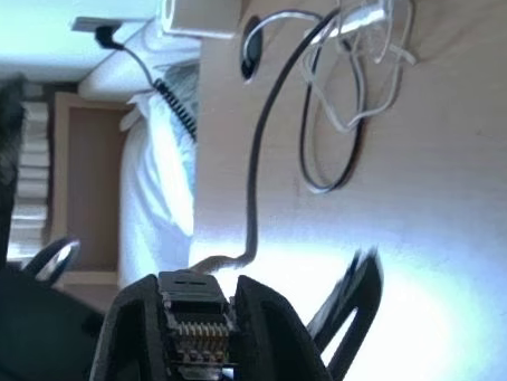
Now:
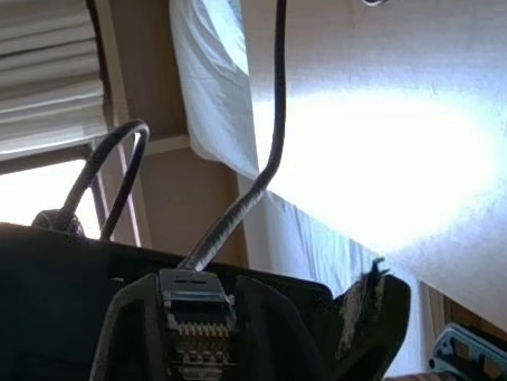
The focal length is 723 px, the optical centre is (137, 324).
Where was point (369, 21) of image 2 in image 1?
[313, 206]
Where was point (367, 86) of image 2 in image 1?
[304, 261]
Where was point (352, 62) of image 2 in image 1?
[292, 237]
